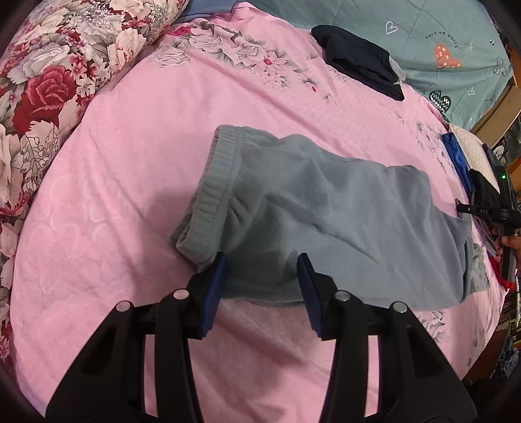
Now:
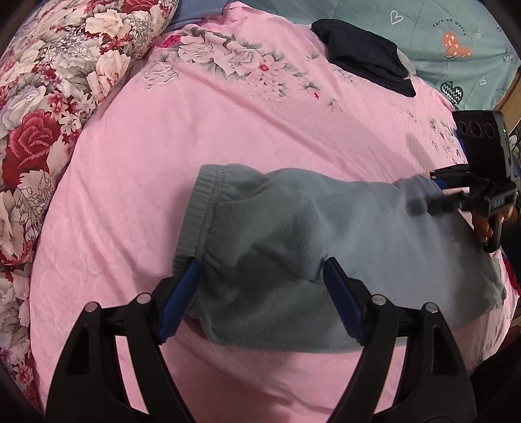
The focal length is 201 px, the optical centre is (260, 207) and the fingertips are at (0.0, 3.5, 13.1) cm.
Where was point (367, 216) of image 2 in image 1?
[362, 185]
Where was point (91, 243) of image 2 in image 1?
[96, 192]
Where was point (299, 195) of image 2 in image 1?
[304, 155]
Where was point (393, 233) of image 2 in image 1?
[388, 204]
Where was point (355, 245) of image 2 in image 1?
[354, 206]
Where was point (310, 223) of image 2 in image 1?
[314, 175]
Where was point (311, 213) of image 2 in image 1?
[315, 170]
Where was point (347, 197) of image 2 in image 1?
[344, 166]
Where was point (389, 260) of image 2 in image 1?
[384, 227]
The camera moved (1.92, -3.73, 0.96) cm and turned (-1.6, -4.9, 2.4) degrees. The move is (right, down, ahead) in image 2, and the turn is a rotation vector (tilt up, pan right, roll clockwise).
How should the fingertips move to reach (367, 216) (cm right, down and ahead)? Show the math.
Same point in image 1: (362, 185)
Lens distortion: too large to triangulate
Depth by eye: about 15.1 cm
Right of the camera: about 9.0 cm
Down from the camera: about 0.8 cm
Offset = (right, down, depth) - fingertips = (9.0, 0.8, 15.1) - (0.0, 3.5, 13.1) = (9.0, -2.7, 2.0) cm
Between the fingers? no
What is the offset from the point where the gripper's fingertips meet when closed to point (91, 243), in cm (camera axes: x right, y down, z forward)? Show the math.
Same point in image 1: (96, 192)
Lens distortion: too large to triangulate
Depth by eye: about 11.7 cm
Right of the camera: about -13.6 cm
Down from the camera: about 2.9 cm
Offset = (right, down, depth) - fingertips = (-13.6, 2.9, 11.7) - (0.0, 3.5, 13.1) = (-13.6, -0.6, -1.4) cm
Between the fingers? no
